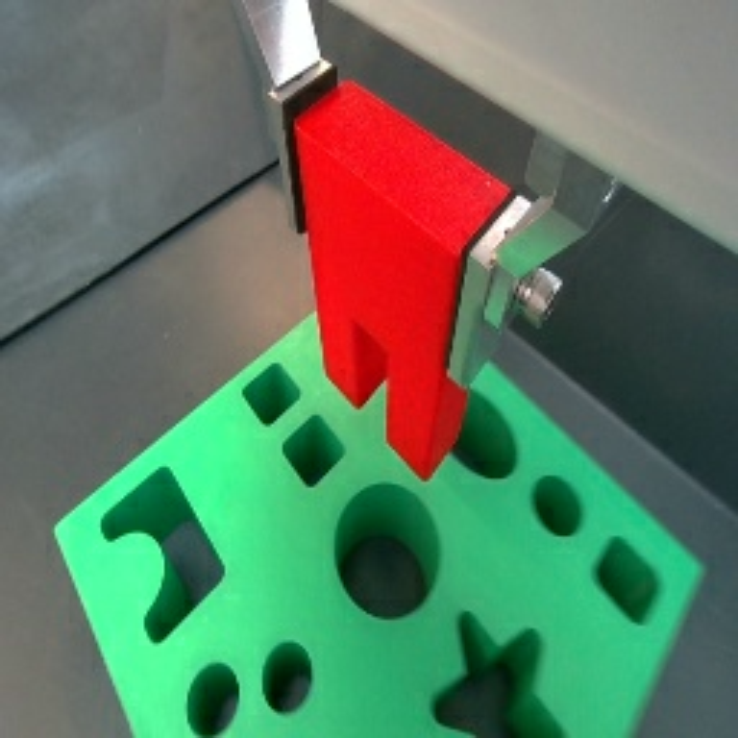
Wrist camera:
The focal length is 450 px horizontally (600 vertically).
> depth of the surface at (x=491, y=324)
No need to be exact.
12 cm
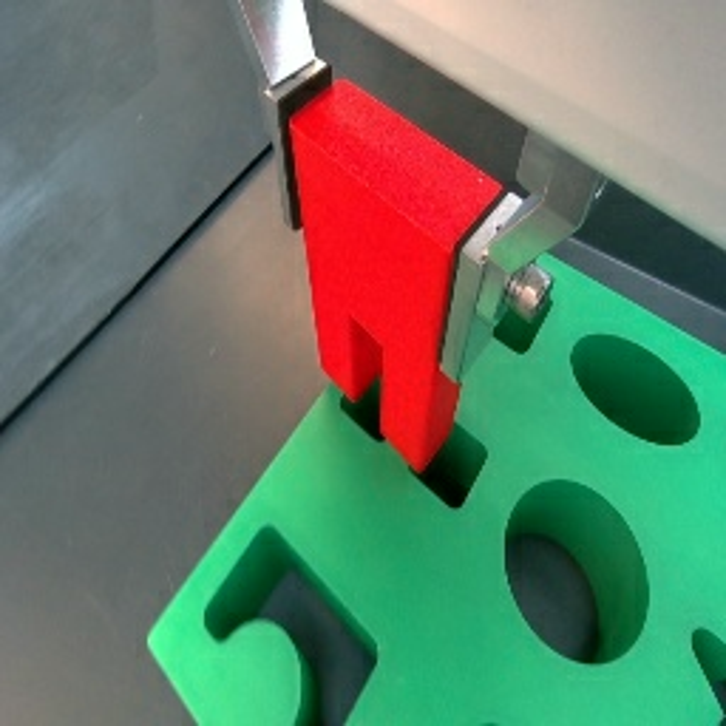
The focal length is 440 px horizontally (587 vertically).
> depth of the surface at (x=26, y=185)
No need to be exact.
29 cm
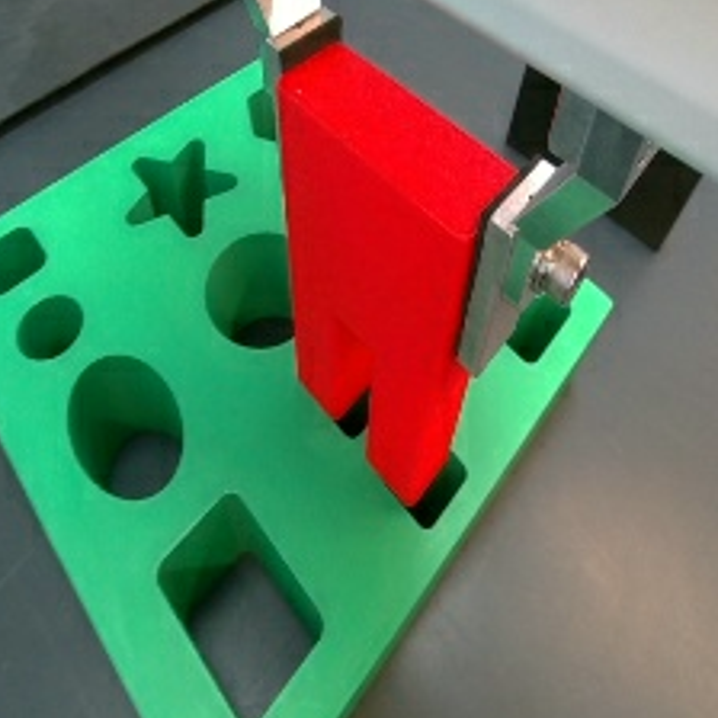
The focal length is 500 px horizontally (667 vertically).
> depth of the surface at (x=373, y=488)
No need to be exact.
19 cm
